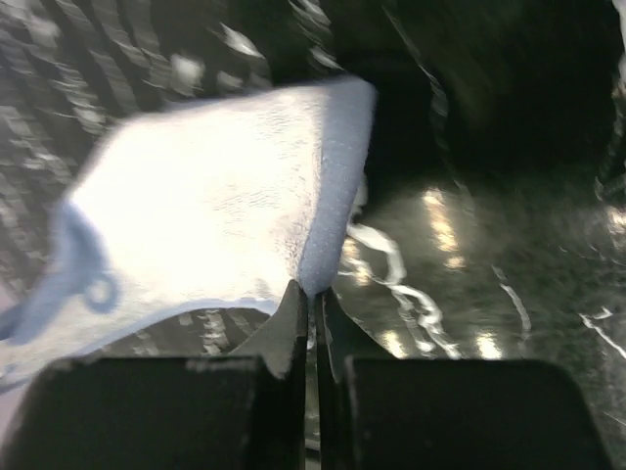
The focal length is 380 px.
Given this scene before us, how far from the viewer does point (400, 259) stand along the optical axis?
19.3cm

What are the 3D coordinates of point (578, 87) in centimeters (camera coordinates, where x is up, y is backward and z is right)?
(4.9, -12.3, 8.5)

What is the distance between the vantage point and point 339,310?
11.0 cm

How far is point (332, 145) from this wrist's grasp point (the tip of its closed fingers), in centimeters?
6.1

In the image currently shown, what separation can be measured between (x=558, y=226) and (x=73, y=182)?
359mm

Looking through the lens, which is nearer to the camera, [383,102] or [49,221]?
[383,102]

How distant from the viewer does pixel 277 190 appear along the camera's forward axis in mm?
192

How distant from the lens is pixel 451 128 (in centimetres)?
15.0

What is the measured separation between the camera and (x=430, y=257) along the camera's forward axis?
183 mm

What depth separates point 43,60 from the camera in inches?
10.41

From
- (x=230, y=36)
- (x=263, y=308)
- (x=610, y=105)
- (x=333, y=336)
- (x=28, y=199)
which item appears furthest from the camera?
(x=28, y=199)

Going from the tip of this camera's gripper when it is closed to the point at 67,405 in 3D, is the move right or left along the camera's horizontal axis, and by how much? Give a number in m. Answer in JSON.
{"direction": "left", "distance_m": 0.019}

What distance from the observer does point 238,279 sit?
26.2cm

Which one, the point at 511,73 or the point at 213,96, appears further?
the point at 213,96

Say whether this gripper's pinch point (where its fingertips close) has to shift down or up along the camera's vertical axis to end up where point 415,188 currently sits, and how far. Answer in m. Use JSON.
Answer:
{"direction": "up", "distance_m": 0.042}

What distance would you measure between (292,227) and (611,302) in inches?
5.53

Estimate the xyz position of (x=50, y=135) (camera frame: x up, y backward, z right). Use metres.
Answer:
(0.085, -0.311, -0.219)

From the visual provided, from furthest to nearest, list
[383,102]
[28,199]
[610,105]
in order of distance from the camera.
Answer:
[28,199] > [383,102] > [610,105]

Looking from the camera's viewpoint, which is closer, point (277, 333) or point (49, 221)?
point (277, 333)

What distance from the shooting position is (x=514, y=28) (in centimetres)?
12.4

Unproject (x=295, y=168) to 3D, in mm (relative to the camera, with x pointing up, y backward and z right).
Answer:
(32, -177, -10)

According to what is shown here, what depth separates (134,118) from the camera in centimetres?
24.5

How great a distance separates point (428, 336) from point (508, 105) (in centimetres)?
12.5

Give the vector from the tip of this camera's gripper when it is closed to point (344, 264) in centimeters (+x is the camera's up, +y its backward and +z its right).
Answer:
(0.5, -6.5, 1.7)

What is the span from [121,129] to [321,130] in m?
0.159

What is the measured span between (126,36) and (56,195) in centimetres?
21.6

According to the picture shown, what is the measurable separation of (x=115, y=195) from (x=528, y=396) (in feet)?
0.949
